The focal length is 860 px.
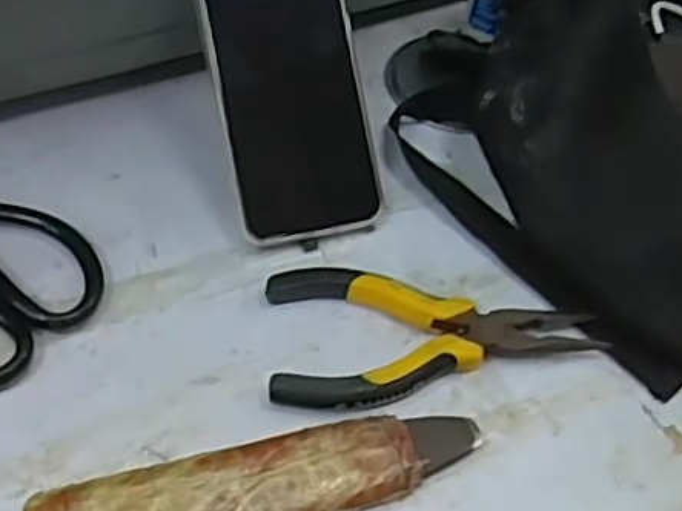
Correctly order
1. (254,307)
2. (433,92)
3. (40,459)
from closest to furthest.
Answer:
1. (40,459)
2. (254,307)
3. (433,92)

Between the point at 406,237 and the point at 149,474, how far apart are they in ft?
0.61

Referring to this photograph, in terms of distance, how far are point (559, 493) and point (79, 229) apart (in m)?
0.26

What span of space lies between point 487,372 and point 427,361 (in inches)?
1.40

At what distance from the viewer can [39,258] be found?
415mm

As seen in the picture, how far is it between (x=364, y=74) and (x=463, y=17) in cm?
7.7

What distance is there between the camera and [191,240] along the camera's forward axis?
0.43 metres

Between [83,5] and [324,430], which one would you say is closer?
[324,430]

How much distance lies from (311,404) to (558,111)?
183 millimetres

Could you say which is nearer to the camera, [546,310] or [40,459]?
[40,459]

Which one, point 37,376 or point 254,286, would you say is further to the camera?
point 254,286

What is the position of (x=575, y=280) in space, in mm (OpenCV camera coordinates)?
(111, 12, 429)

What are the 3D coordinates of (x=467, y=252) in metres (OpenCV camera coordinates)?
(0.064, -0.002, 0.451)

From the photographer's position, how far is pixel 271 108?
0.44 meters

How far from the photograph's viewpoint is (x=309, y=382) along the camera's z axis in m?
0.38

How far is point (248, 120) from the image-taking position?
434 mm

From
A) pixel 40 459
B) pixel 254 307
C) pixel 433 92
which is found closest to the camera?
pixel 40 459

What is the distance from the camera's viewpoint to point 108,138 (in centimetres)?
46.0

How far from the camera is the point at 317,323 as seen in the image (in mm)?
416

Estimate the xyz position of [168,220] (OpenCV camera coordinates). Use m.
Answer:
(-0.090, -0.018, 0.440)

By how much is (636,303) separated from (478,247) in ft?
0.26

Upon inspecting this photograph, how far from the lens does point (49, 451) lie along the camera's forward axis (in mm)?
359

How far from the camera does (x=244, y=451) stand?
0.35m
